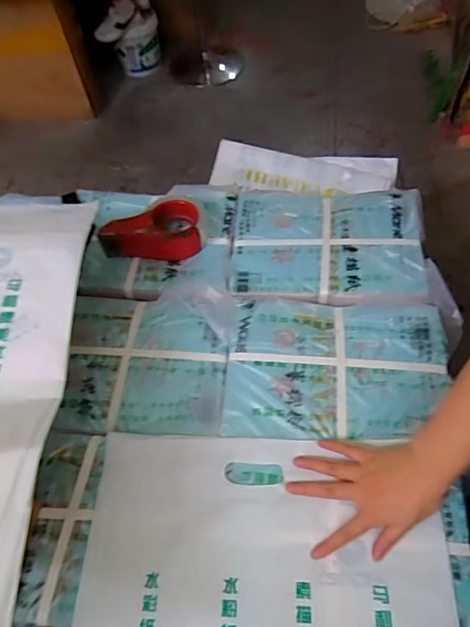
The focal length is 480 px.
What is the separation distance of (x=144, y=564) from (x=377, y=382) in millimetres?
358

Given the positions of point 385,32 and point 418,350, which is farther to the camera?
point 385,32

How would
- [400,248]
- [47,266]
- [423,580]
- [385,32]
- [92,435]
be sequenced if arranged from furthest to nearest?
[385,32]
[400,248]
[92,435]
[47,266]
[423,580]

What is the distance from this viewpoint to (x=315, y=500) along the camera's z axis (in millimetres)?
555

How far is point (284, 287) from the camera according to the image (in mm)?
734

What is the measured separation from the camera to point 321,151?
6.999ft

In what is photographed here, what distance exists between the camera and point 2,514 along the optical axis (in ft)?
1.260

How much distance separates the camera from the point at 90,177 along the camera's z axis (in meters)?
2.003

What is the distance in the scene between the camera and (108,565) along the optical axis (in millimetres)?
527

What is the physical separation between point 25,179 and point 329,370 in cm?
178.3

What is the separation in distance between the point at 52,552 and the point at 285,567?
270 mm

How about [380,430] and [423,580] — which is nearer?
[423,580]

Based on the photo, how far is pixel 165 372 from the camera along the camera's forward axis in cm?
67.3

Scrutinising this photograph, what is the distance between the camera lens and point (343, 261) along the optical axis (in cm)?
74.4

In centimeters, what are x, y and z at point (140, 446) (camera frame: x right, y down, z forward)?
(-11.7, 16.6, 59.8)

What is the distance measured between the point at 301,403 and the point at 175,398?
0.557 ft

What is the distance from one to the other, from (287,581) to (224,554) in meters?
0.073

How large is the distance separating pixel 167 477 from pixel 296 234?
42.7cm

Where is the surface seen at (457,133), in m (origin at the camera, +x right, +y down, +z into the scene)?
(0.865, -0.699, 1.863)

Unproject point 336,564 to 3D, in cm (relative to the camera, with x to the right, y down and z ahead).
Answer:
(11.0, 27.2, 52.0)

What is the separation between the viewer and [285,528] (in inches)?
21.47

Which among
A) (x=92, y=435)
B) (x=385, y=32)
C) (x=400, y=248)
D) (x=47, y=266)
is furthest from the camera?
(x=385, y=32)
